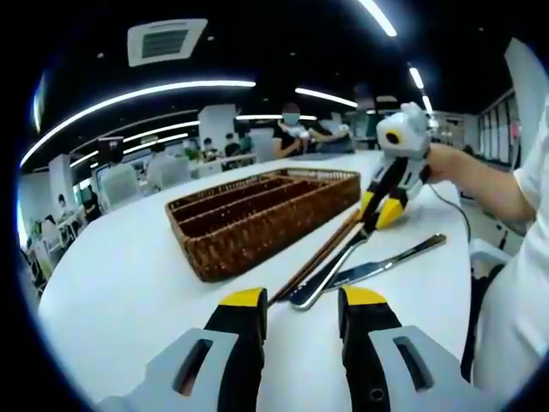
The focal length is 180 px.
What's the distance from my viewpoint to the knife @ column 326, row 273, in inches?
6.7 in
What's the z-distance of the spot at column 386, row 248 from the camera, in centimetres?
19.5 cm
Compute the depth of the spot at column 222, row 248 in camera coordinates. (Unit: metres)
0.174 m
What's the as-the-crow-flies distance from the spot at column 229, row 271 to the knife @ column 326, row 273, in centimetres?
10.2 cm
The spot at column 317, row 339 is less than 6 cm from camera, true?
nope
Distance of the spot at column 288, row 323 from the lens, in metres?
0.121 m
